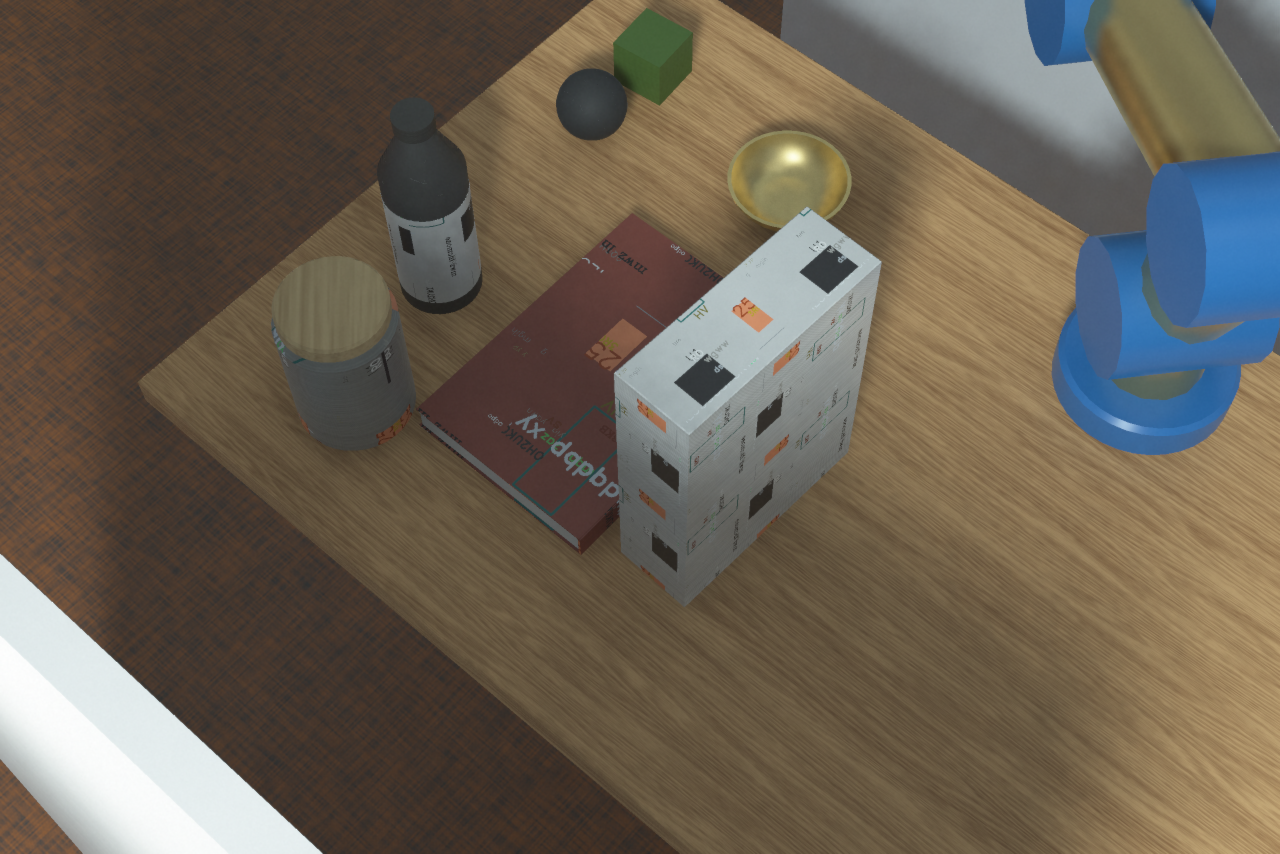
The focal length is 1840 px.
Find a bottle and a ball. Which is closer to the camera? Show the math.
Bottle: at (429, 212), depth: about 128.4 cm
Ball: at (591, 104), depth: about 143.1 cm
Depths: 128.4 < 143.1
Answer: bottle
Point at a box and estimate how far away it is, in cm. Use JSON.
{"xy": [742, 403], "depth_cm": 109.7}
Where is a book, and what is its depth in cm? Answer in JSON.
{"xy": [563, 381], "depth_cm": 133.3}
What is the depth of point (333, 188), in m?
2.29
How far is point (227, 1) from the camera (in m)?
2.45
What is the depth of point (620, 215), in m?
1.44
